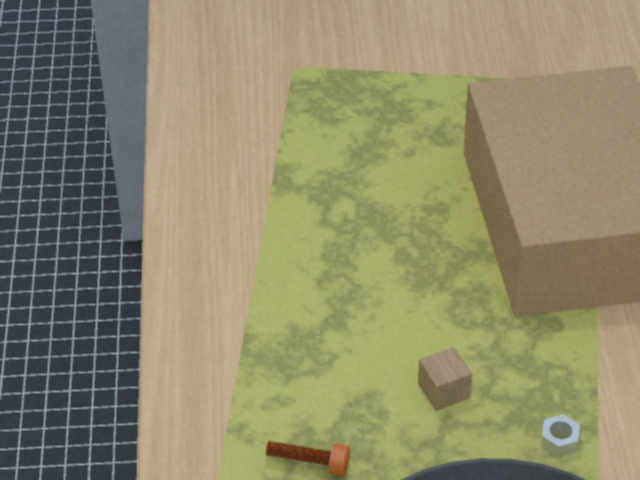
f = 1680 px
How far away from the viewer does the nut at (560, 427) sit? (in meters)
~1.23 m.
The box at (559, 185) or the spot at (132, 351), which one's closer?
The box at (559, 185).
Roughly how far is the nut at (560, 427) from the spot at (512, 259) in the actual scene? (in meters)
~0.14 m.
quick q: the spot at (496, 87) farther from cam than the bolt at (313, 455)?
Yes.
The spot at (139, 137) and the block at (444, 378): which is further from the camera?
The spot at (139, 137).
